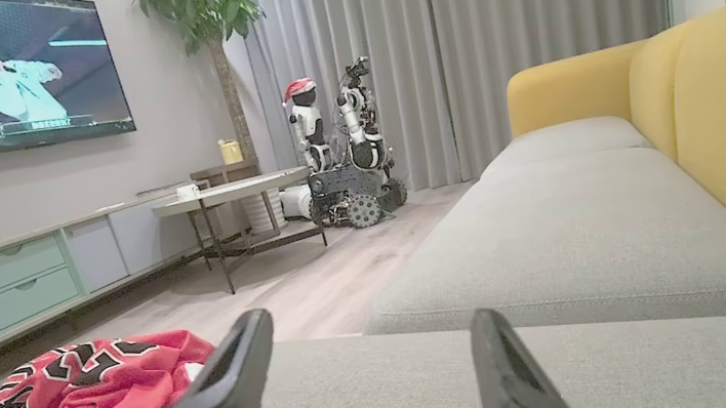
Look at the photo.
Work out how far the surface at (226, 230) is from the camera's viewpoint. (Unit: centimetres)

345.3 centimetres, roughly.

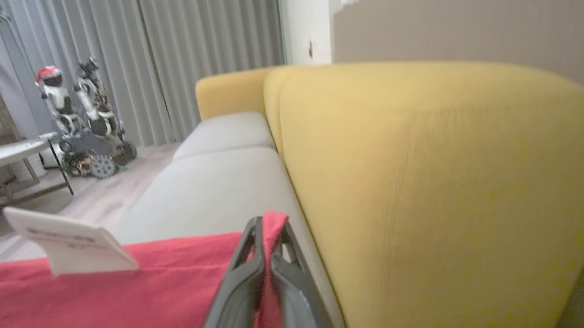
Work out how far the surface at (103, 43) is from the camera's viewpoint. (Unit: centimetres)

306.1 centimetres, roughly.

